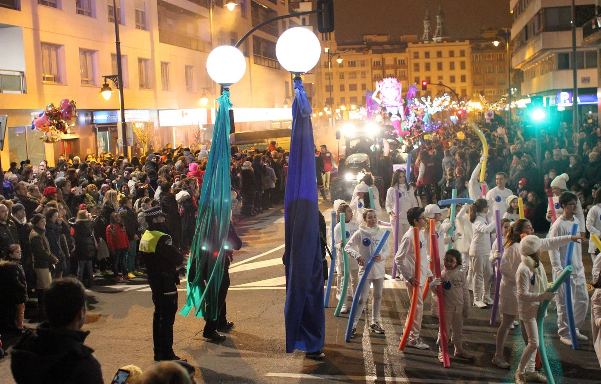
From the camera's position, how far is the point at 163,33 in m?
38.7

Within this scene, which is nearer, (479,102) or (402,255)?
(402,255)

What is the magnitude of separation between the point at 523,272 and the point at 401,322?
2.77m

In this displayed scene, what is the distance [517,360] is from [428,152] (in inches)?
562

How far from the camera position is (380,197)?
22.1m

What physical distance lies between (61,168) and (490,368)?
14780 mm

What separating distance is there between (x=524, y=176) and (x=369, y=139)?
13677 millimetres

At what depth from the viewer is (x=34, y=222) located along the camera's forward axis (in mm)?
10031

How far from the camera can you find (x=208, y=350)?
8.32 m

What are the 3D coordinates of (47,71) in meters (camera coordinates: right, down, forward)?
(-10.59, -5.03, 26.98)

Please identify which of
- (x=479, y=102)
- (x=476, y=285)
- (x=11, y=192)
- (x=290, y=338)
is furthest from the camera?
(x=479, y=102)

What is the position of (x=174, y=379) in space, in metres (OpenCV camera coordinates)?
(-0.61, 0.90, 3.11)

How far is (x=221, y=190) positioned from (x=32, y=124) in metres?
19.8

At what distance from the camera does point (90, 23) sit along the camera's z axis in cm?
2966

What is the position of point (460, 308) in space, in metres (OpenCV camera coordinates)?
(1.91, 1.39, 7.71)

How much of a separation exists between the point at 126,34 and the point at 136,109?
3.86 metres

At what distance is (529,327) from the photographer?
22.5 ft

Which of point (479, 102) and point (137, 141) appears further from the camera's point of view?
point (479, 102)

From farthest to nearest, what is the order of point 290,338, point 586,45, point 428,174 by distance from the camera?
point 586,45, point 428,174, point 290,338

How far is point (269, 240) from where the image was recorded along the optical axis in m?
16.6

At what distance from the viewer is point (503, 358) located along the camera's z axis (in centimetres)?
738

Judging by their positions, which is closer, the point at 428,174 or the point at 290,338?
the point at 290,338

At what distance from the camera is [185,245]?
14.6 m
